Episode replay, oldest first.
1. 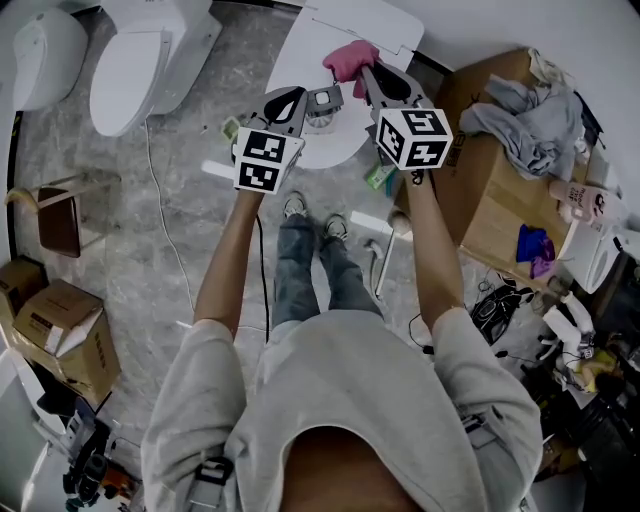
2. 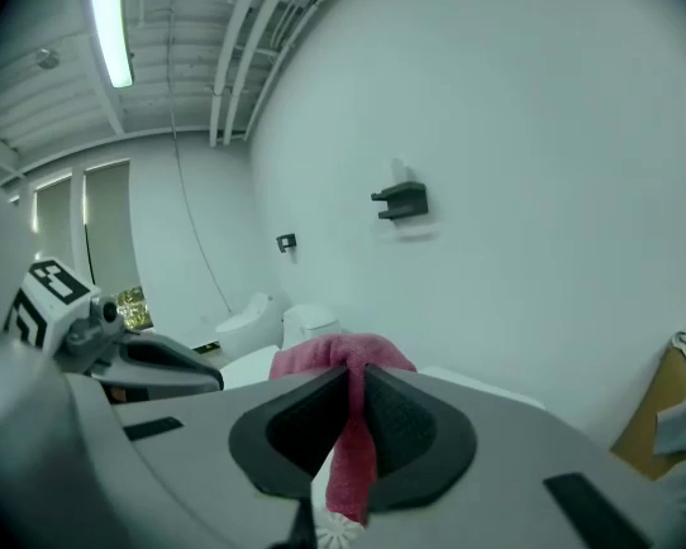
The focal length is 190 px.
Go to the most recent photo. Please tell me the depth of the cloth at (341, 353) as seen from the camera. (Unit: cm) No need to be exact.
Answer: 11 centimetres.
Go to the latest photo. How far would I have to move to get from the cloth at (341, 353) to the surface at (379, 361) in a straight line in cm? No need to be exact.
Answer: 2 centimetres.
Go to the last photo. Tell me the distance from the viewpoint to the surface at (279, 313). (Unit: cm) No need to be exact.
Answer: 188 centimetres.
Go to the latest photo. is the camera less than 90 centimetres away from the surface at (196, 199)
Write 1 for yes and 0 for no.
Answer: 0
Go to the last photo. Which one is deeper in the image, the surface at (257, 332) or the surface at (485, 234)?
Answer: The surface at (257, 332).
